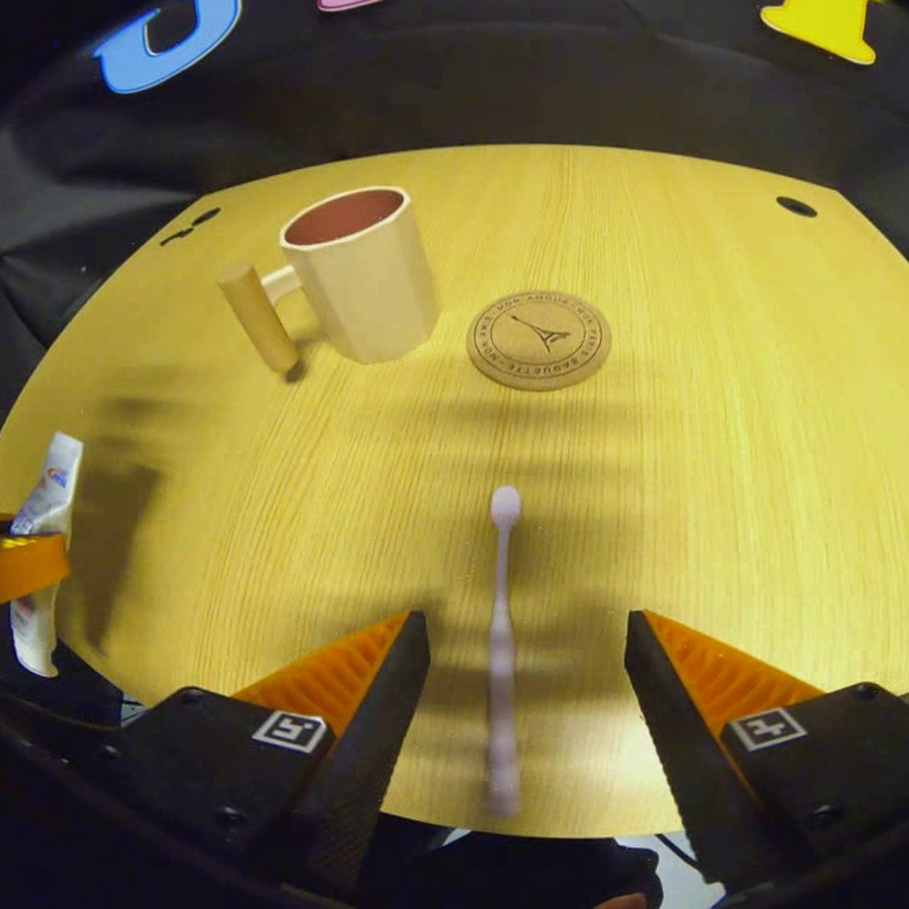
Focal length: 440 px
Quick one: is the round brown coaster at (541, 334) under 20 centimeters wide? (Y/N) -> Y
